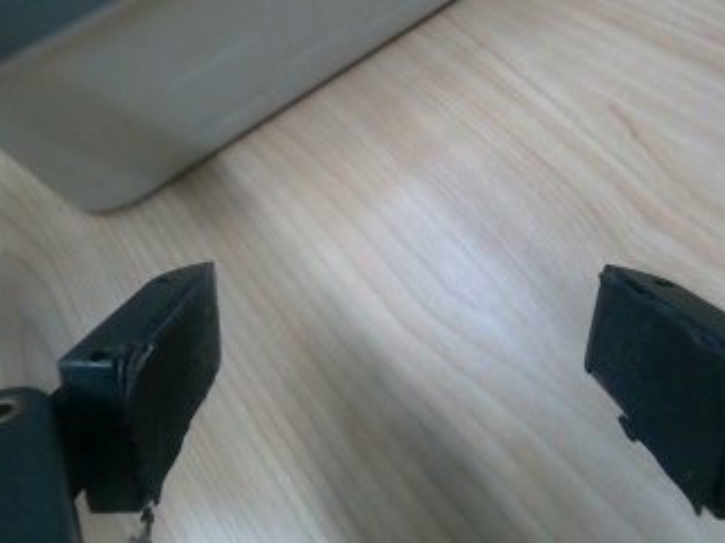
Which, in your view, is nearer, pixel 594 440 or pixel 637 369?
pixel 637 369

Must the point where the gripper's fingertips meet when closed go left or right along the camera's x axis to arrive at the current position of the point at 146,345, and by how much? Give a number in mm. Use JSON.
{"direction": "left", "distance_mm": 37}

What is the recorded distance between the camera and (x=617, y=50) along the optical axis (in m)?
0.20

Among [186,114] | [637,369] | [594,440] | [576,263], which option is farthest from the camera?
[186,114]

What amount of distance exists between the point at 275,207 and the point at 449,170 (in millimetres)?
67

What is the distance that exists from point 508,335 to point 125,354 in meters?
0.12

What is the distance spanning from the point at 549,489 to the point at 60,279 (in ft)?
0.60

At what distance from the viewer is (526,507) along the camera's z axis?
0.13 m

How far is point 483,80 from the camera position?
0.21 m

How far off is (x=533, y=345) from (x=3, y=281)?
0.648 ft

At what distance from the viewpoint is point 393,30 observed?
218 millimetres

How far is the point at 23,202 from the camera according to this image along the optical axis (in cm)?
21.0

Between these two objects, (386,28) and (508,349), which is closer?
(508,349)

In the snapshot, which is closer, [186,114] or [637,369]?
[637,369]

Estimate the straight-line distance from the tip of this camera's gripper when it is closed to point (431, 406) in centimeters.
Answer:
4.7

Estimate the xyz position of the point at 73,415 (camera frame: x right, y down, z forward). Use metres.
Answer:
(-0.037, 0.018, 0.062)

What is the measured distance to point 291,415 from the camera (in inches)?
5.85

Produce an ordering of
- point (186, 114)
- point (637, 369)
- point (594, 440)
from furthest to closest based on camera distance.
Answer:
point (186, 114) → point (594, 440) → point (637, 369)

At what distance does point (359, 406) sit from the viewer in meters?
0.15

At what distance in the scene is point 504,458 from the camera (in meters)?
0.13

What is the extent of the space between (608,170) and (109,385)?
0.17 m

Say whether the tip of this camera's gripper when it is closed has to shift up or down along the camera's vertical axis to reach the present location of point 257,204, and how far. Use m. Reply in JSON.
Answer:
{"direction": "up", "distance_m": 0.032}

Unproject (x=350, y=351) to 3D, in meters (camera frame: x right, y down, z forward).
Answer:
(-0.004, 0.025, 0.156)

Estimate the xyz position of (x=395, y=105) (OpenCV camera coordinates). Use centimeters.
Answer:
(1.4, -7.0, 20.6)

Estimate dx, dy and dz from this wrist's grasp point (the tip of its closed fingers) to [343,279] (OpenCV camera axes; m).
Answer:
(-0.014, -0.004, 0.056)

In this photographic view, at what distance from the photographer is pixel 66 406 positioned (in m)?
0.06
